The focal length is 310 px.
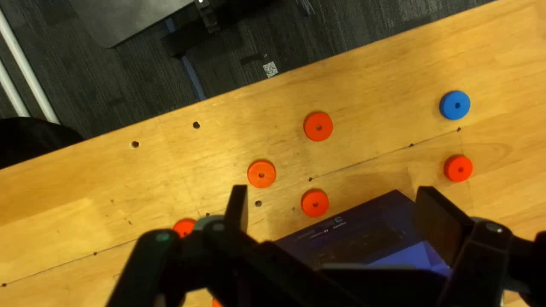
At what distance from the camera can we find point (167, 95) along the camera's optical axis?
1.220 m

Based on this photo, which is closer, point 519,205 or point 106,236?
point 106,236

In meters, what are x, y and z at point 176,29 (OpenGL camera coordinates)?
(-0.356, 0.462, -1.144)

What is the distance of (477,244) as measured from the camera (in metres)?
0.098

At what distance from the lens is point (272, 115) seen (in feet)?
1.299

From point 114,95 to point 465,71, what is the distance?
1181 millimetres

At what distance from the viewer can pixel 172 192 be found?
408mm

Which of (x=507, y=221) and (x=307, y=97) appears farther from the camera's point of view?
(x=507, y=221)

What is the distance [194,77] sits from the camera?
1214 mm

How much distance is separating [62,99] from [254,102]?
1.127 metres

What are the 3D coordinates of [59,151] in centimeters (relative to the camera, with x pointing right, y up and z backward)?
(-26.3, 0.5, -38.3)

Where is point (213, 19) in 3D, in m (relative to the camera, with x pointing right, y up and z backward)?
(-0.105, 0.234, -0.539)

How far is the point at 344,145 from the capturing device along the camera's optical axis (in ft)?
1.357

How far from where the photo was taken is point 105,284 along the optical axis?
0.429 m

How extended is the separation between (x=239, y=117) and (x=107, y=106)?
102.5 centimetres

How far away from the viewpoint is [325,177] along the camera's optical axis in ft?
1.383

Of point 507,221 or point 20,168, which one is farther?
point 507,221

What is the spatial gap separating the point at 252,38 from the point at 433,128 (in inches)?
36.66

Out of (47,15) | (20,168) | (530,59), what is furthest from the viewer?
(47,15)

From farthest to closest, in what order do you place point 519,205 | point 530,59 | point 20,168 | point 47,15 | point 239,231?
point 47,15, point 519,205, point 530,59, point 20,168, point 239,231

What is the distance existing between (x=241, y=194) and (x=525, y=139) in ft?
1.540

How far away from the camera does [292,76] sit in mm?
386

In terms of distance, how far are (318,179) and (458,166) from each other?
0.192 meters
